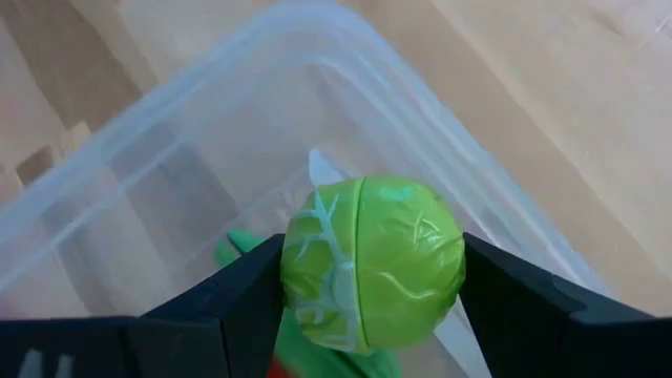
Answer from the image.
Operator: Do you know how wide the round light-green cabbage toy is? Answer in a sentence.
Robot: The span of the round light-green cabbage toy from edge to edge is 4.8 centimetres.
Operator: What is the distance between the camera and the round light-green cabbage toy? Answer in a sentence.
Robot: The camera depth at the round light-green cabbage toy is 8.1 centimetres.
